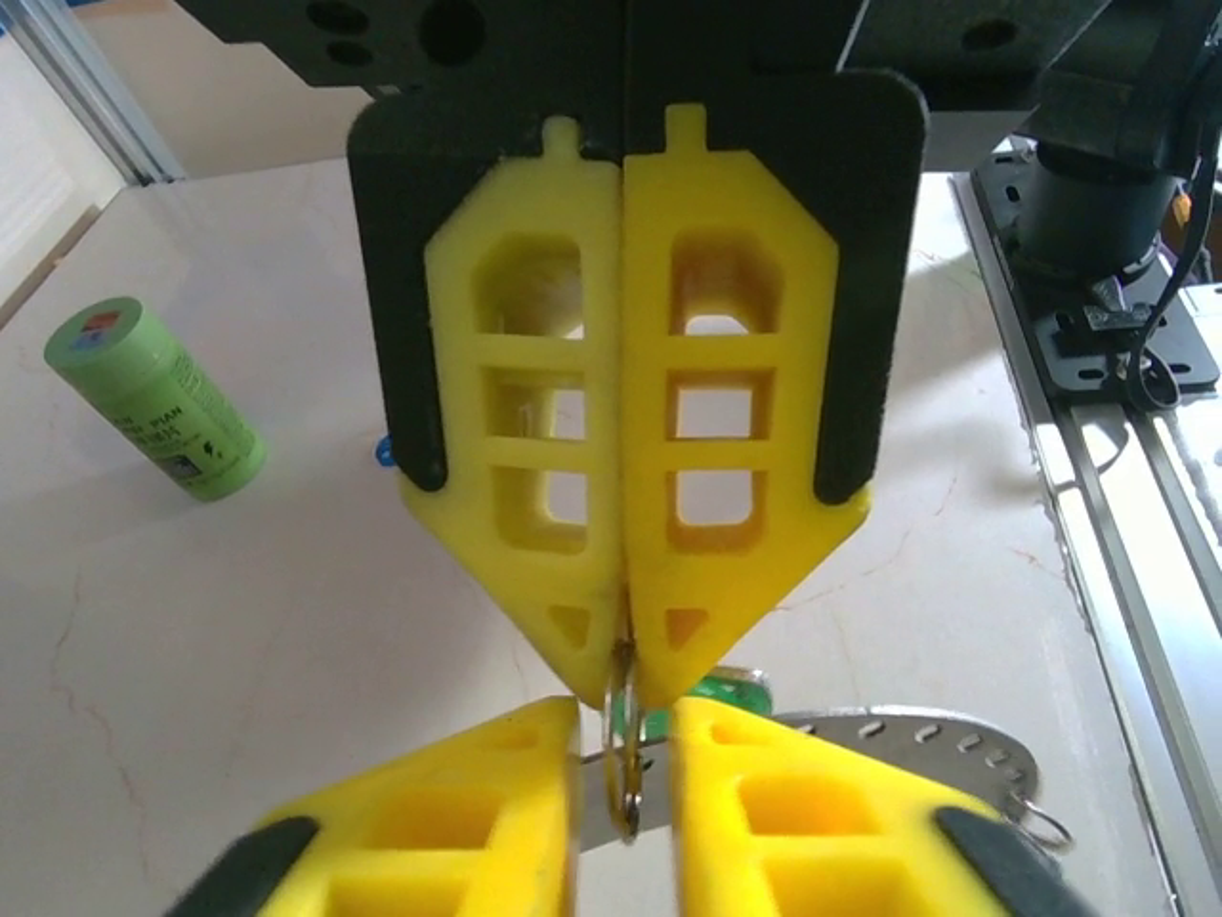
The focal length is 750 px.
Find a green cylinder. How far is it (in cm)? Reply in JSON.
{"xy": [111, 352], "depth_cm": 34.0}
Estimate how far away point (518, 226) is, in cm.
7.0
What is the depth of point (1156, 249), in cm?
37.4
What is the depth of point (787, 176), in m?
0.065
